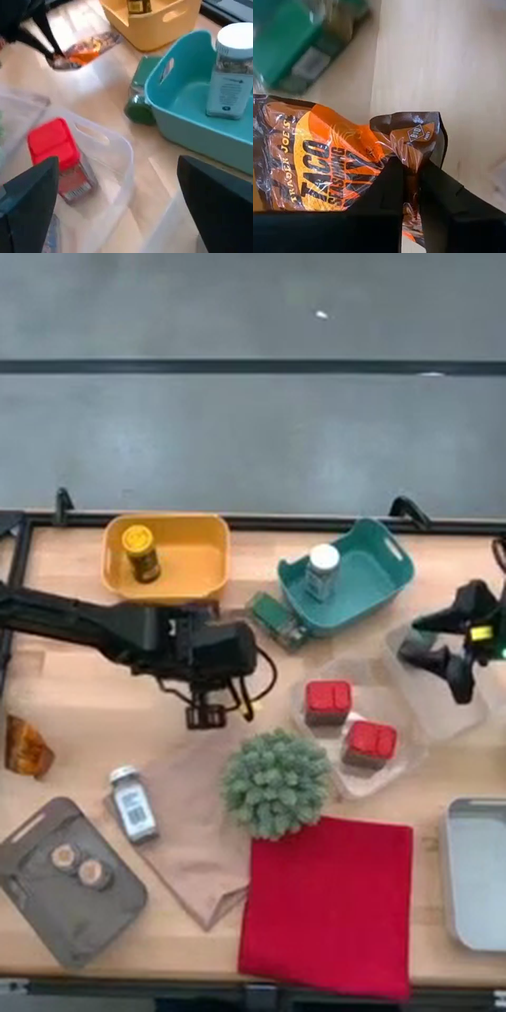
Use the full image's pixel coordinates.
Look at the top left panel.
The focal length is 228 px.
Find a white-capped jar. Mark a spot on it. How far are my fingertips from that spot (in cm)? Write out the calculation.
Where the fingertips would meet: at (119, 163), depth ≈ 10.9 cm
White-capped jar: at (233, 70), depth ≈ 24.0 cm
Ahead = object depth − fingertip depth = 24.0 − 10.9 = 13.1 cm
Right of the fingertips ≈ 13.4 cm
Down from the fingertips ≈ -7.6 cm
Total distance = √(ahead² + right² + down²) = √(13.1² + 13.4² + (-7.6)²) = 20.2 cm
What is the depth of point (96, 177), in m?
0.301
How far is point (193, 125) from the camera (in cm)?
22.4
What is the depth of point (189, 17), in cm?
38.7
